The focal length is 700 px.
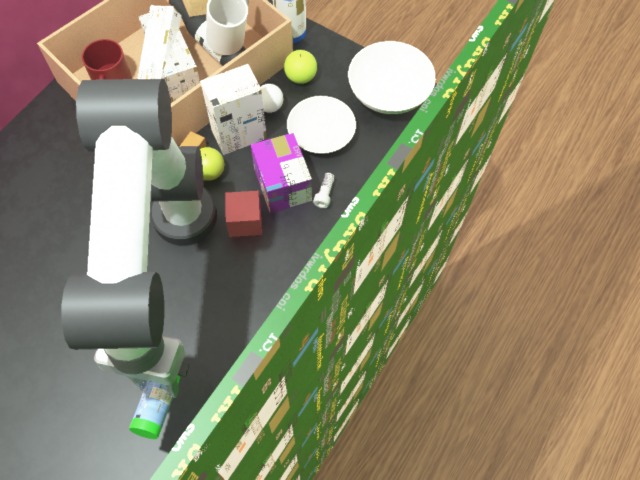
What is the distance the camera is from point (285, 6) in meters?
1.434

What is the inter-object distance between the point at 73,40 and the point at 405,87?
0.687 metres

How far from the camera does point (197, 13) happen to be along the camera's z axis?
144.2 cm

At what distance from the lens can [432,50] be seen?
262.8cm

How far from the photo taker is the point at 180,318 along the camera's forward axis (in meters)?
1.257

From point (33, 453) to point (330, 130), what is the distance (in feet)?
2.637

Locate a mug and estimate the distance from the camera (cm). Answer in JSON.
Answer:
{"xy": [105, 58], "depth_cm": 147.8}

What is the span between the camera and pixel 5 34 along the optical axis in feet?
5.157

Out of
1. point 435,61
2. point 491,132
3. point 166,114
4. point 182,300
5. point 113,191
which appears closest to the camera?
point 113,191

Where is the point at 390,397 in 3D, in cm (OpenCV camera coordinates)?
(20.7, 46.3, 206.4)

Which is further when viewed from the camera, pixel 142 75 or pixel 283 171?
pixel 142 75

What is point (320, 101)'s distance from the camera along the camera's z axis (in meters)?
1.436

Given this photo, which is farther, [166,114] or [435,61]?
[435,61]

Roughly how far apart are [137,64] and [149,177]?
694mm

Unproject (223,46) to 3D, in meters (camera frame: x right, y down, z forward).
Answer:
(-0.192, -0.385, 1.399)

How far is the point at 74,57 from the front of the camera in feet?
4.792

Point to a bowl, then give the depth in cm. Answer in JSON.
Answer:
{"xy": [321, 124], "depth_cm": 143.5}

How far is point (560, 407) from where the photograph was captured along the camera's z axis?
2.054 m

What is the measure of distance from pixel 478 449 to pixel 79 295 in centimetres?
148.5
